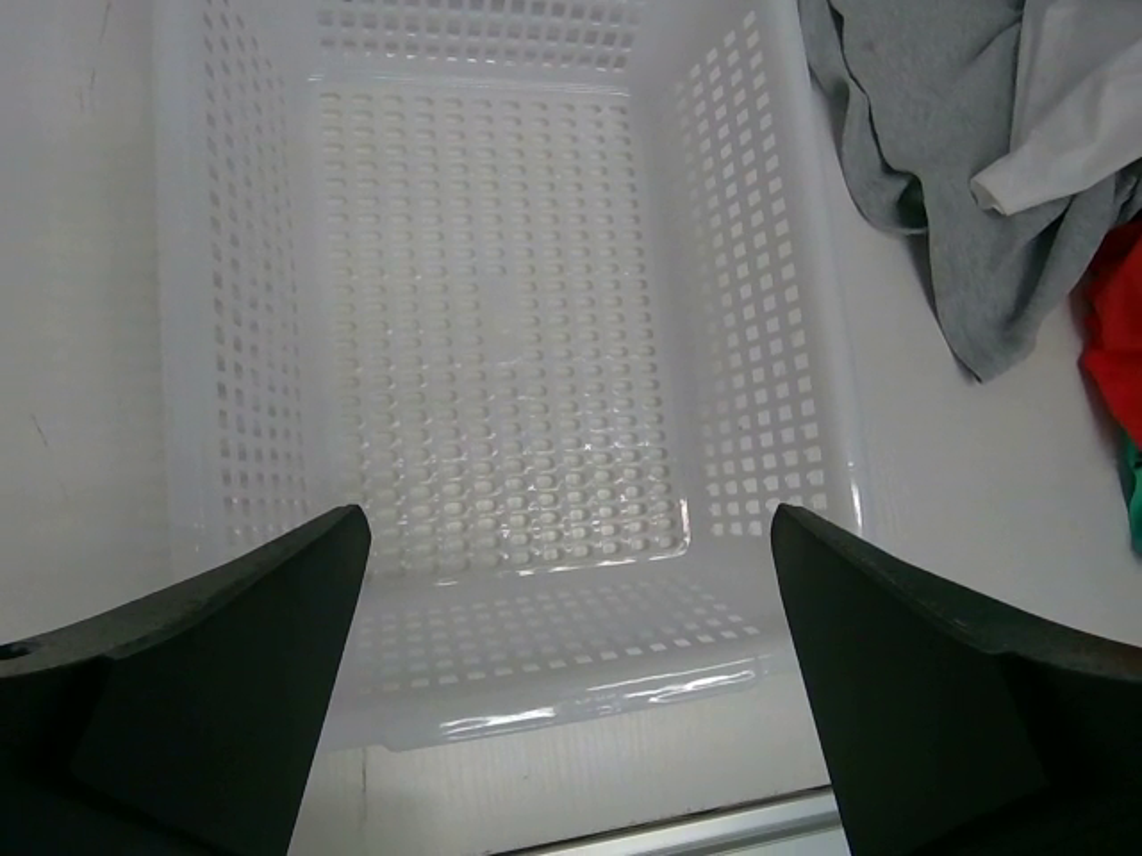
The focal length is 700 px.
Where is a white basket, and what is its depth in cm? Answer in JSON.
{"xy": [502, 293], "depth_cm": 36.9}
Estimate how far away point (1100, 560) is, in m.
0.450
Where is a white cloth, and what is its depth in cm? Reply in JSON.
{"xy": [1076, 123], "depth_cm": 43.0}
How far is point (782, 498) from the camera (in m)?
0.322
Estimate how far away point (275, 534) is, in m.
0.289
